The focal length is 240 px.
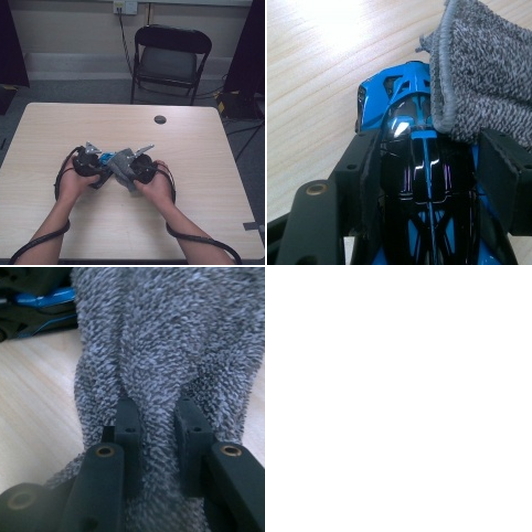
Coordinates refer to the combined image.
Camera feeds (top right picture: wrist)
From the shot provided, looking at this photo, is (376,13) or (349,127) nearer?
(349,127)

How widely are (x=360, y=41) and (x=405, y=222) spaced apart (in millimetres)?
146

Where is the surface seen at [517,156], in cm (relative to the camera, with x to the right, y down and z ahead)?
(3.6, 0.7, 7.2)

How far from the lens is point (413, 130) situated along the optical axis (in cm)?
9.6

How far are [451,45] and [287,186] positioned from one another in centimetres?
11.2

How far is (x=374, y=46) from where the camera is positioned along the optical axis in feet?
0.59

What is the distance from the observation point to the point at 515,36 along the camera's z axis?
132 millimetres

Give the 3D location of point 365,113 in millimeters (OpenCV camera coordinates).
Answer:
(-15, -9, 108)

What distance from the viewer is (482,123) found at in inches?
3.63

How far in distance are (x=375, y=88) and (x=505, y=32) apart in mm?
79

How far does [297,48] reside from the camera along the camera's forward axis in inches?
7.11

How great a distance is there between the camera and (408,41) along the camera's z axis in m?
0.18

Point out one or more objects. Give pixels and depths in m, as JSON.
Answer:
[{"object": "cloth", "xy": [527, 104], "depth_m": 0.113}]

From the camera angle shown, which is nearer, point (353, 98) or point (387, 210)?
point (387, 210)

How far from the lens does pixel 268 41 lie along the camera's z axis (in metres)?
0.18

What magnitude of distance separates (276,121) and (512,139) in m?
0.14

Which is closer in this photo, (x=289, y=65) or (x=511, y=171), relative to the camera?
(x=511, y=171)

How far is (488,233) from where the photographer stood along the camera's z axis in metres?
0.08
